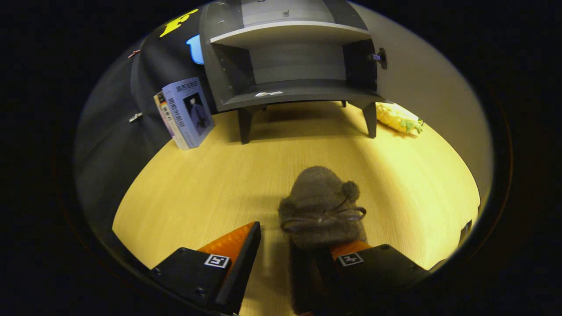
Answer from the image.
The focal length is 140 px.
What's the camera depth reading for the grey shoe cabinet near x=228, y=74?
around 25.6 cm

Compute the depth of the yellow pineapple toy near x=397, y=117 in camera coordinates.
around 30.6 cm

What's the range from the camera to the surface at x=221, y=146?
around 36.6 cm

